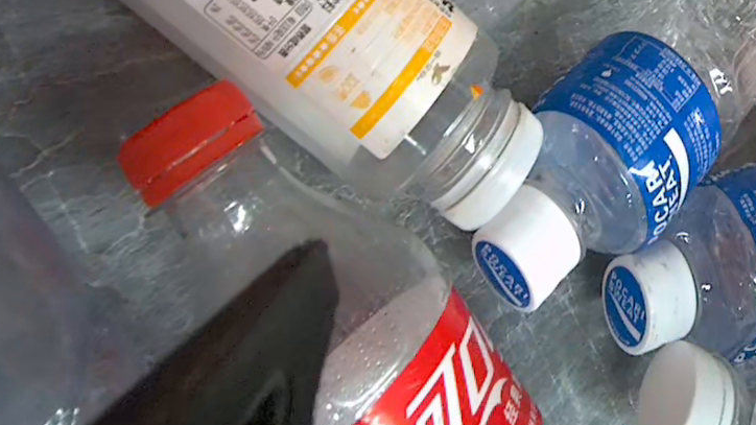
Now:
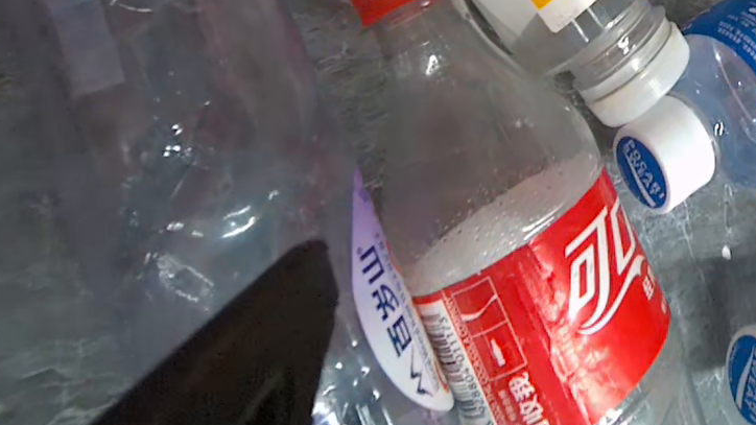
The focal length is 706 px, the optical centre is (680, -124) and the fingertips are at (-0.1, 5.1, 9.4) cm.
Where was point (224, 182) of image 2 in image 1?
out of view
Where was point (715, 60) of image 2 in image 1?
[571, 134]
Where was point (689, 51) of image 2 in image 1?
[543, 131]
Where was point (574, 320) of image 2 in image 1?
out of view
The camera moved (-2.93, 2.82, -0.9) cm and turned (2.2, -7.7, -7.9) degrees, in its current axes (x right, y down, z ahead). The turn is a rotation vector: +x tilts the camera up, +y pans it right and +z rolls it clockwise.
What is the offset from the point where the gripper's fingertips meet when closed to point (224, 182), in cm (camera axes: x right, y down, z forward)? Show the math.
In image 1: out of view, so can't triangulate
Depth ≈ 17.1 cm
Right of the camera ≈ -11.1 cm
Down from the camera ≈ 6.9 cm
From the fingertips = (right, down, depth) - fingertips = (-11.1, 6.9, 17.1) - (-0.1, 5.1, 9.4) = (-11.0, 1.8, 7.7) cm
Between the fingers? no
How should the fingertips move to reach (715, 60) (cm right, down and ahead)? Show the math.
In image 1: (571, 134)
Lens distortion: small
Without the rotation = (571, 134) rotated by (-2.2, 7.7, 7.9) degrees = (629, 150)
Disparity in y = 150 - 60 = 90 px
Pixels from centre = 150 - (-124) = 274 px
Depth = (focal length * move down - pixels from centre * move ahead) / disparity = (706 * 2.82 - 274 * (-0.9)) / 90 = (1990.92 - (-246.6)) / 90 = 2237.52 / 90 = 24.9 cm
Right of the camera ≈ 1.2 cm
Down from the camera ≈ 6.0 cm
From the fingertips = (right, down, depth) - fingertips = (1.2, 6.0, 24.9) - (-0.1, 5.1, 9.4) = (1.3, 0.9, 15.5) cm
Between the fingers? no
